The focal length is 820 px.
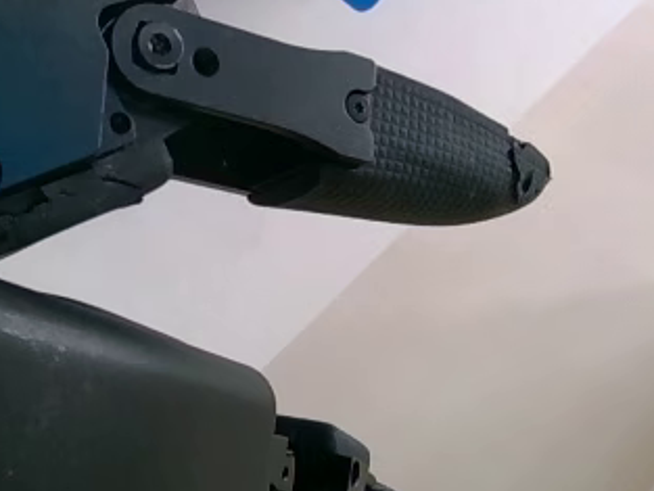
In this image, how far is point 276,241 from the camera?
1.762 feet

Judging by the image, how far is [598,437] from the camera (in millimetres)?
864

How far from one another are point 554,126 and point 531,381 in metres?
0.296

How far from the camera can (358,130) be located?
99 millimetres

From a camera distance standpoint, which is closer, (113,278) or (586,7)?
(113,278)

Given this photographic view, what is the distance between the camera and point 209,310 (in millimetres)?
518

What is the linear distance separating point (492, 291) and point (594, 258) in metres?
0.114

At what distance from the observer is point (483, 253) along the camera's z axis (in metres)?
0.939

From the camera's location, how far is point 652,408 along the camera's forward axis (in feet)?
2.850

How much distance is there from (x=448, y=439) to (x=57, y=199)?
0.835 m

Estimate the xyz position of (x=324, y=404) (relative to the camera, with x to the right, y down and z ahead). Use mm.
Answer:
(-5, 167, 899)

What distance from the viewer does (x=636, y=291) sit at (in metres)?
0.911

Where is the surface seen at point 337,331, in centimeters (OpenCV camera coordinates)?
(0.9, 9.2, 92.4)

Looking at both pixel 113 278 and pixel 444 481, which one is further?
pixel 444 481

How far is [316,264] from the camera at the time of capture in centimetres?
60.5

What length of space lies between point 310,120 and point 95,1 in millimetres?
28

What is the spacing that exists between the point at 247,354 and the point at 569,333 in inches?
16.99

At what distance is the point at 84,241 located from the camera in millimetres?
385

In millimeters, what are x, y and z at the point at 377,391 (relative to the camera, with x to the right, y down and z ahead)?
(50, 152, 899)

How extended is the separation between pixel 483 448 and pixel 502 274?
0.604 ft
